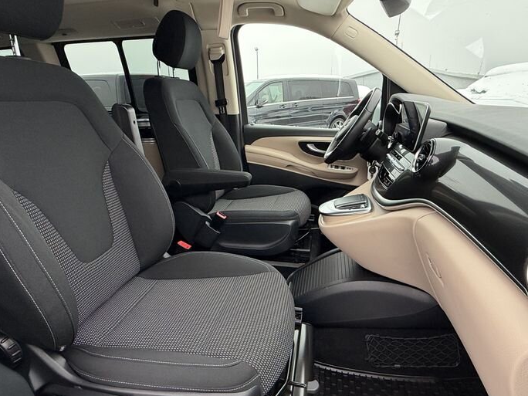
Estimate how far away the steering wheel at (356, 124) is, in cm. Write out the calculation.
Opposite edges: (380, 89), (325, 163)
Actual span ≈ 41.1 cm
Apparent span = √((380 - 325)² + (163 - 89)²) = 92 px
Focal length ≈ 320 px
Depth = focal length · actual span / apparent span = 320 · 41.1 / 92 = 143.0 cm
